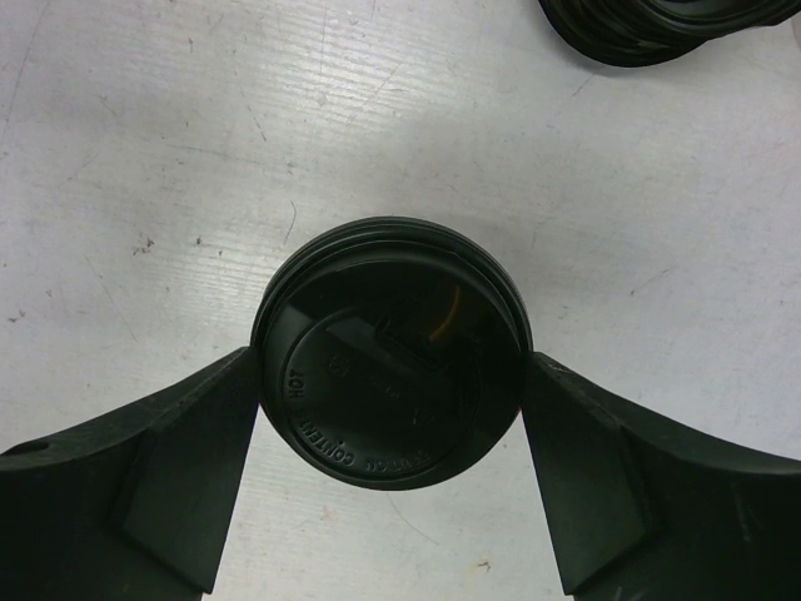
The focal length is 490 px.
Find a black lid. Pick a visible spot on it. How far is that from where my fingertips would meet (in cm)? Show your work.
Where the fingertips would meet: pixel (388, 361), depth ≈ 14.9 cm
Black lid: pixel (393, 334), depth ≈ 14.0 cm
Ahead = object depth - fingertip depth = 14.0 - 14.9 = -0.9 cm
Right of the fingertips ≈ 0.2 cm
Down from the fingertips ≈ -0.9 cm
Total distance = √(ahead² + right² + down²) = √((-0.9)² + 0.2² + (-0.9)²) = 1.3 cm
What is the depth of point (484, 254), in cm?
14.7
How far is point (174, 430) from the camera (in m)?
0.092
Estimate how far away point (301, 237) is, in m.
0.233
